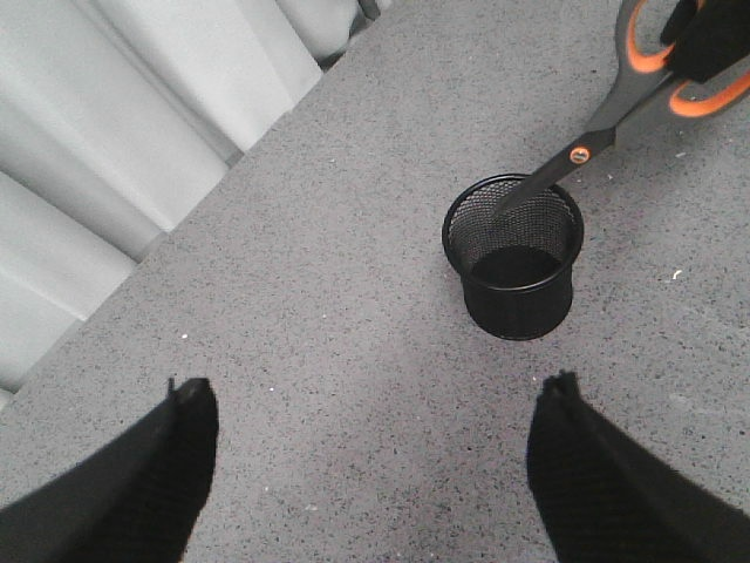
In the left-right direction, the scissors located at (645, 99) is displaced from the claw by 14 centimeters to the right.
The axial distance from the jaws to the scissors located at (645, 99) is 21 centimeters.
